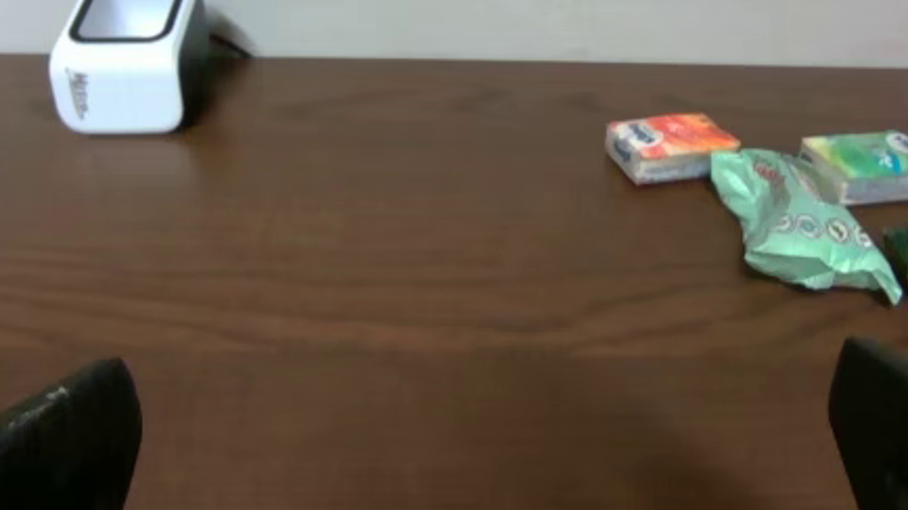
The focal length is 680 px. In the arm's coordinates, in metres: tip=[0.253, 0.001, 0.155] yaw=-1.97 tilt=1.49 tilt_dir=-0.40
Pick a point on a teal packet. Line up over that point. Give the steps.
Teal packet: at (808, 247)
Spot straight below the gripper: below the image
Error right in the image ≈ 0.173 m
Error up in the image ≈ 0.218 m
Image right, in the arm's axes = (cos(yaw), sin(yaw)) = (cos(-1.97), sin(-1.97)) = (-0.389, -0.921)
Image up, in the arm's axes = (-sin(yaw), cos(yaw)) = (0.921, -0.389)
Move = error right × image right + error up × image up = 0.173 × (-0.389, -0.921) + 0.218 × (0.921, -0.389) = (0.133, -0.244) m
Goal = tip + move = (0.253, 0.001) + (0.133, -0.244) = (0.386, -0.243) m
Distance to move = √(0.133² + (-0.244)²) = 0.278 m
Lined up before the move (within 0.02 m)? 0.278 ≥ 0.02, so no
